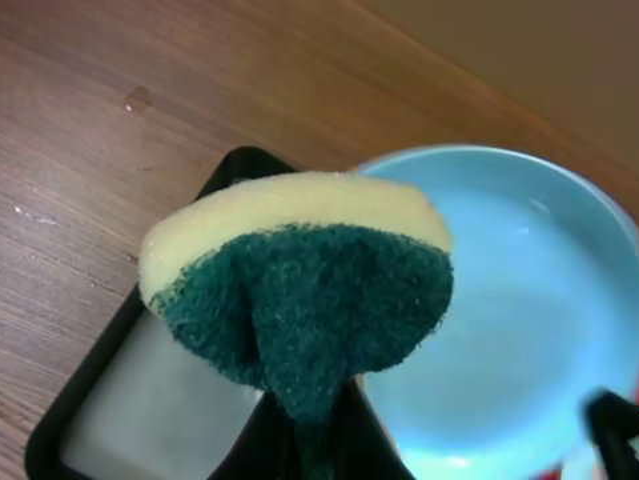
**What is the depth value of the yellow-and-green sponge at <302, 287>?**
Approx. 7.0 cm

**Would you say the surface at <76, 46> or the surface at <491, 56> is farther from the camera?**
The surface at <491, 56>

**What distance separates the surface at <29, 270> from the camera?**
Approx. 31.1 cm

